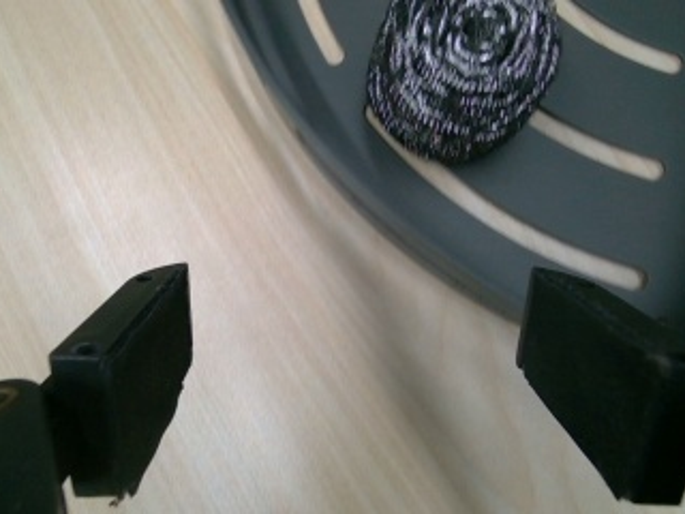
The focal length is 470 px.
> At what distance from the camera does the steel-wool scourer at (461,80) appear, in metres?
0.143 m
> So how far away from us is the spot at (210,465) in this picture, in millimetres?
173 mm
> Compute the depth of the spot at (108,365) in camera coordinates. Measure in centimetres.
6.2 cm
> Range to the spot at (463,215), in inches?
7.0 in
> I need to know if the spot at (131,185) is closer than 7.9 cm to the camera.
no
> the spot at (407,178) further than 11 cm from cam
yes
